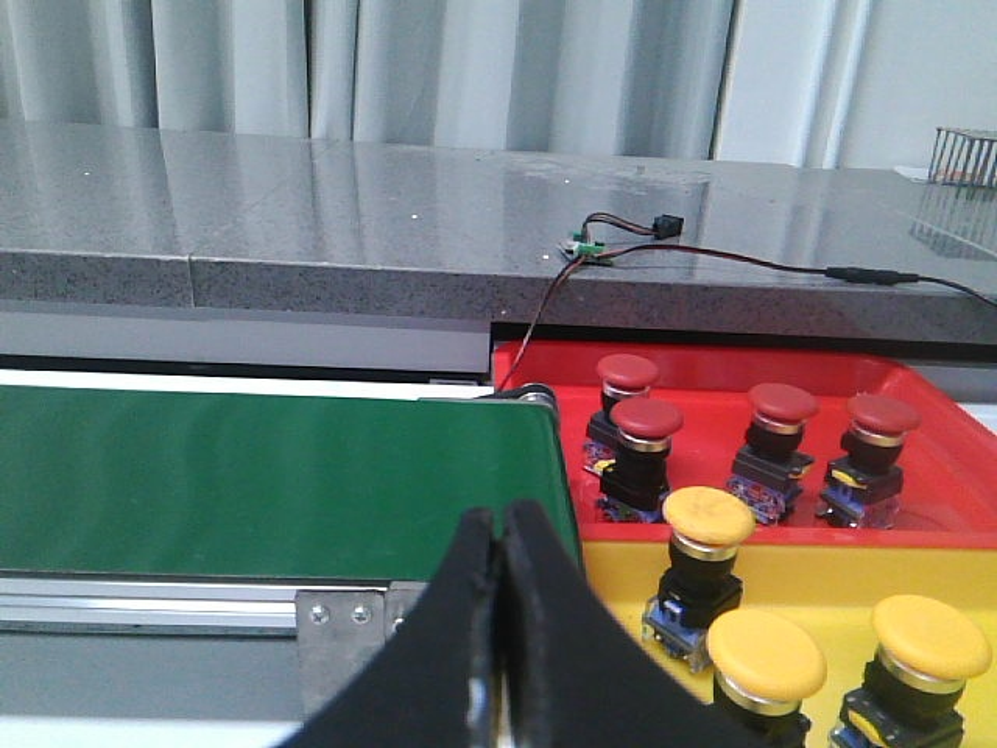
**Question:** If the robot picked up the red tray at (951,455), would it need to carry it left or right to reach the red button at (642,416)?
**Answer:** left

**Question:** Vertical direction only, in the image: which way is the red button at (642,416) from the yellow button at (926,635), up or down?
**Answer:** up

**Question:** Getting the red button at (642,416) to the yellow button at (926,635) means moving it which way on screen, right or left?
**Answer:** right

**Question:** If the robot picked up the yellow tray at (826,588), which way would it have to carry it in the image to reach the red tray at (951,455), down or up?
**Answer:** up

**Question:** The yellow tray at (826,588) doesn't move. Which way, right or left, does the red button at (642,416) need to travel in the image to reach it?
**Answer:** right

**Question:** The yellow button at (926,635) is where the red tray at (951,455) needs to go. Does it have to move closer to the camera or farther from the camera?
**Answer:** closer

**Question:** Is the red button at (642,416) too wide to fit between gripper fingers opened all the way to 0.02 m? Reply YES or NO.
**Answer:** YES

